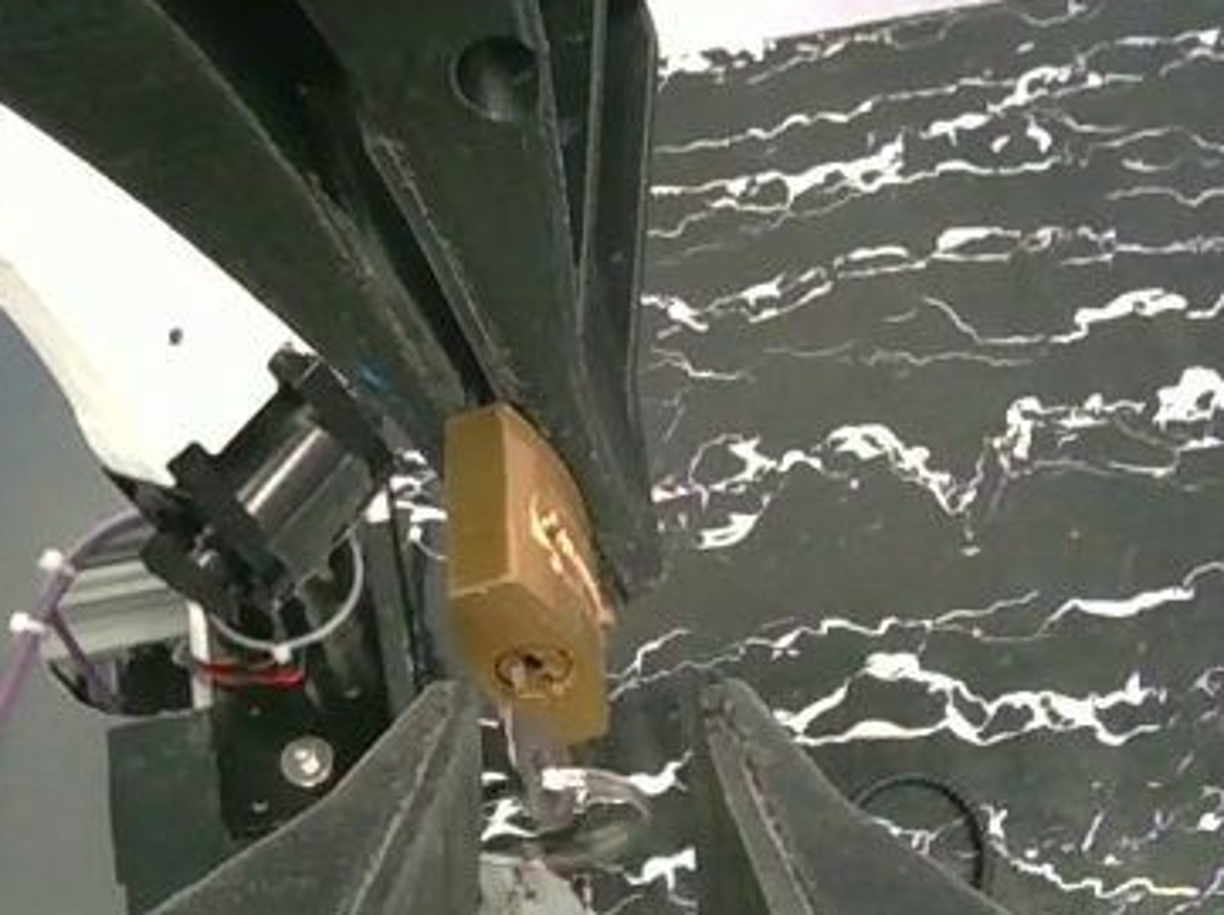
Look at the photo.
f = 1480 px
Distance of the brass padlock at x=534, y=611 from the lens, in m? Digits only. 0.150
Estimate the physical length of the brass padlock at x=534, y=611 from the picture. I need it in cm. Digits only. 3.8
